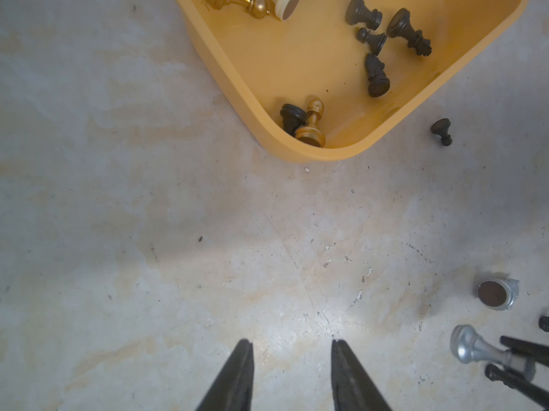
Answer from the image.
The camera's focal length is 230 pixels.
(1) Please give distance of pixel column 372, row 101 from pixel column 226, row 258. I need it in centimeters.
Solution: 18
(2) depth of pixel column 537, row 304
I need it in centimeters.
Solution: 25
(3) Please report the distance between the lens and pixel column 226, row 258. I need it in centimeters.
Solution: 18
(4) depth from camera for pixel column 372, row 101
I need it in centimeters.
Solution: 20
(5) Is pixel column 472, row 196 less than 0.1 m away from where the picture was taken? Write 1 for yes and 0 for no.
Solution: 0
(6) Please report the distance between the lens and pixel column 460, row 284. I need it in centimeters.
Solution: 23
